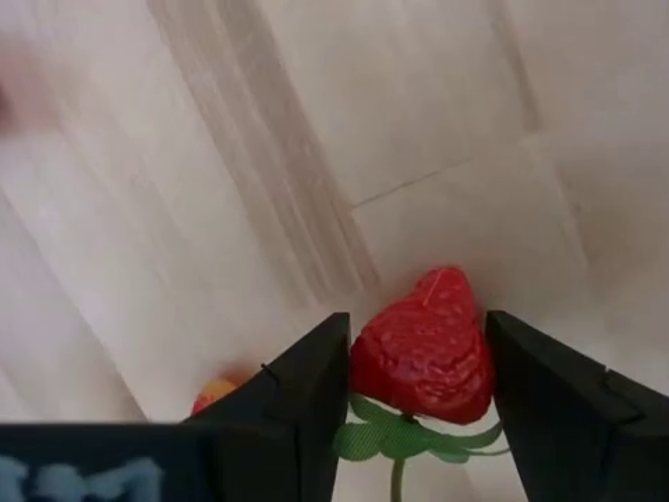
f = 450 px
pixel [194, 120] depth value: 11.2 cm
pixel [325, 257] distance from lens: 11.4 cm
more remote of pixel [477, 215] and pixel [156, 393]: pixel [156, 393]
pixel [112, 41] depth estimate: 11.1 cm
camera depth of pixel [70, 149]: 12.5 cm
